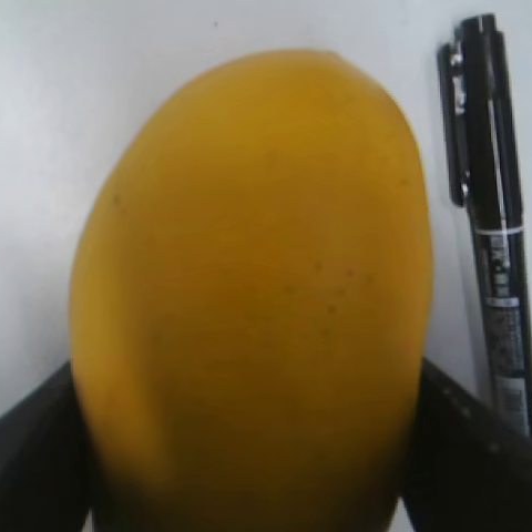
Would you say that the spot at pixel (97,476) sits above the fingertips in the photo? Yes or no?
No.
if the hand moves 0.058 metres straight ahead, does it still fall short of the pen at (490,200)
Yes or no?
no
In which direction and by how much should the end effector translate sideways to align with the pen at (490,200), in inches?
The side-to-side move that centers the gripper on the pen at (490,200) is 2 inches right.
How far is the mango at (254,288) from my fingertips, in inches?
Measured from the fingertips, the mango at (254,288) is 2 inches away.
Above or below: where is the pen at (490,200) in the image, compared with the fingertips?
In the image, the pen at (490,200) is above the fingertips.
